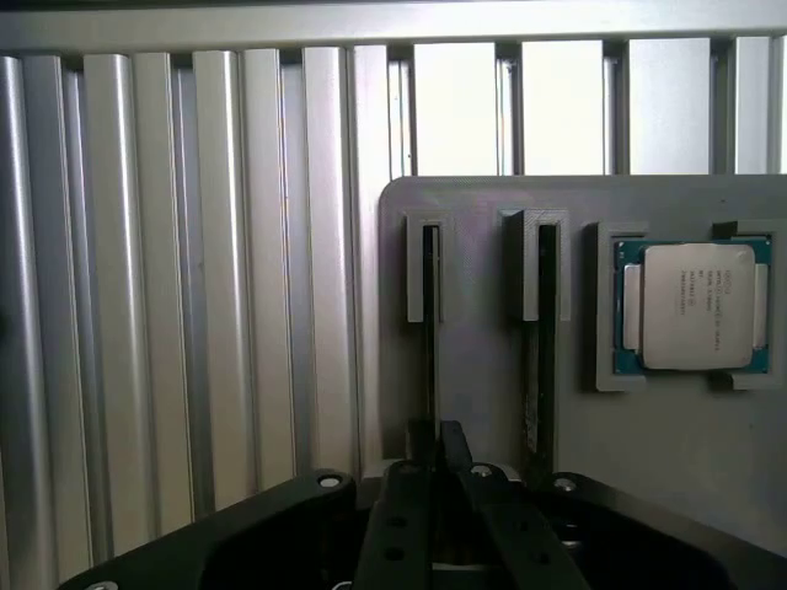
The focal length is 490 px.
From the lens, the processor chip seen at (697, 285) is about 15.9 cm away.
Measured across, the processor chip seen at (697, 285) comes to 3.8 cm.
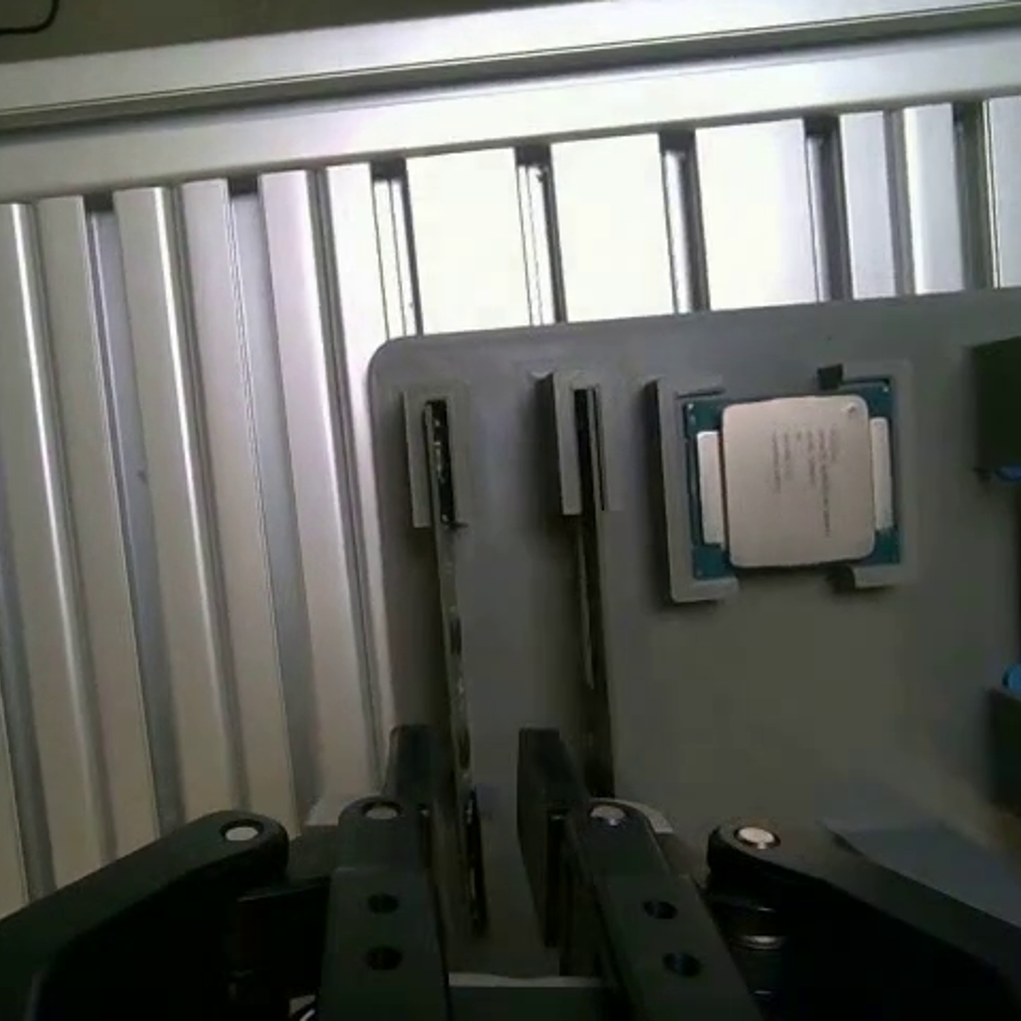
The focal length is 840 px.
From the lens, the processor chip seen at (796, 452) is about 21.0 cm away.
